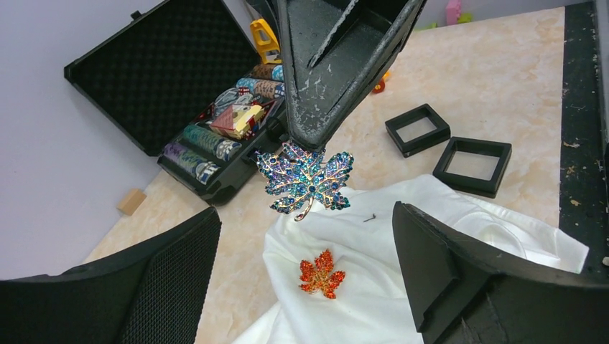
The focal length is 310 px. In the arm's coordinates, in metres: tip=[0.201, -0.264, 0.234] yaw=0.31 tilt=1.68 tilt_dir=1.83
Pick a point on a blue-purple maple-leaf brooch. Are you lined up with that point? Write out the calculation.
Blue-purple maple-leaf brooch: at (312, 179)
Spot straight below the gripper: (309, 212)
Error right in the image: about 0.010 m
Error up in the image: about -0.003 m
Image right, in the arm's axes = (cos(yaw), sin(yaw)) = (cos(0.31), sin(0.31)) = (0.952, 0.305)
Image up, in the arm's axes = (-sin(yaw), cos(yaw)) = (-0.305, 0.952)
Move = error right * image right + error up * image up = 0.010 * (0.952, 0.305) + (-0.003) * (-0.305, 0.952) = (0.010, 0.000) m
New position = tip + move = (0.201, -0.264) + (0.010, 0.000) = (0.211, -0.264) m
Length of the move = sqrt(0.010^2 + 0.000^2) = 0.010 m
Lined up (within 0.02 m)? 0.010 < 0.02, so yes
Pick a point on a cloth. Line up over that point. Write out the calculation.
Cloth: at (364, 318)
Spot straight below the gripper: (309, 212)
Error right in the image: about -0.027 m (measured parallel to the ground, though from here the point appears right of the landing spot)
Error up in the image: about 0.019 m (measured parallel to the ground, though from here the point appears below the landing spot)
Image right, in the arm's axes = (cos(yaw), sin(yaw)) = (cos(0.31), sin(0.31)) = (0.952, 0.305)
Image up, in the arm's axes = (-sin(yaw), cos(yaw)) = (-0.305, 0.952)
Move = error right * image right + error up * image up = -0.027 * (0.952, 0.305) + 0.019 * (-0.305, 0.952) = (-0.031, 0.010) m
New position = tip + move = (0.201, -0.264) + (-0.031, 0.010) = (0.170, -0.254) m
Length of the move = sqrt((-0.031)^2 + 0.010^2) = 0.033 m
Lined up before the move (within 0.02 m)? 0.033 >= 0.02, so no
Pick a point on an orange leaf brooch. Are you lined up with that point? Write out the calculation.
Orange leaf brooch: at (324, 282)
Spot straight below the gripper: (309, 212)
Error right in the image: about -0.059 m (measured parallel to the ground, though from here the point appears right of the landing spot)
Error up in the image: about 0.052 m (measured parallel to the ground, though from here the point appears below the landing spot)
Image right, in the arm's axes = (cos(yaw), sin(yaw)) = (cos(0.31), sin(0.31)) = (0.952, 0.305)
Image up, in the arm's axes = (-sin(yaw), cos(yaw)) = (-0.305, 0.952)
Move = error right * image right + error up * image up = -0.059 * (0.952, 0.305) + 0.052 * (-0.305, 0.952) = (-0.072, 0.032) m
New position = tip + move = (0.201, -0.264) + (-0.072, 0.032) = (0.129, -0.232) m
Length of the move = sqrt((-0.072)^2 + 0.032^2) = 0.079 m
Lined up (within 0.02 m)? 0.079 >= 0.02, so no
